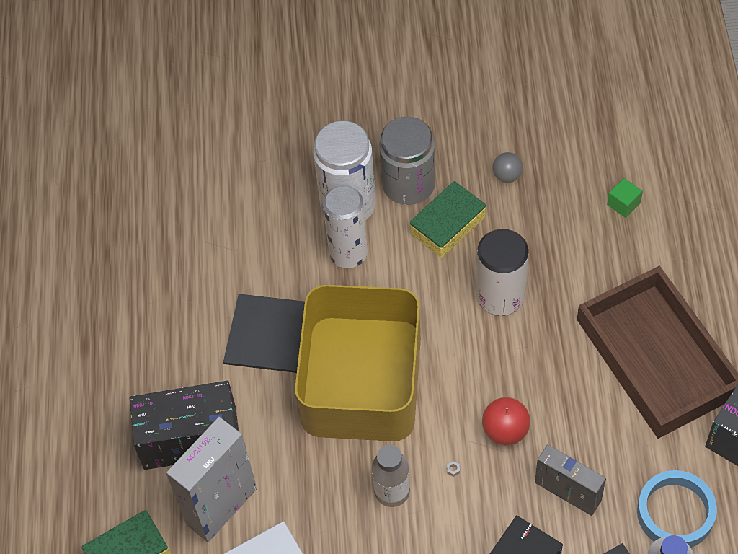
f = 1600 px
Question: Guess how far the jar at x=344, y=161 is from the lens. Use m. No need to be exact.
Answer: 2.1

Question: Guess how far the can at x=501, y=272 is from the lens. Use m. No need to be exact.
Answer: 2.0

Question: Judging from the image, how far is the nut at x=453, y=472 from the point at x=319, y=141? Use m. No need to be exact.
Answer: 0.5

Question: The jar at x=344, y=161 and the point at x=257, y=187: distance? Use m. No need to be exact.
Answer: 0.2

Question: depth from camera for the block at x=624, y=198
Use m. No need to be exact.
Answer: 2.2

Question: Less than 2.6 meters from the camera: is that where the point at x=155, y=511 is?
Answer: yes

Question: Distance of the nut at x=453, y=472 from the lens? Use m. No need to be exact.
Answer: 2.0

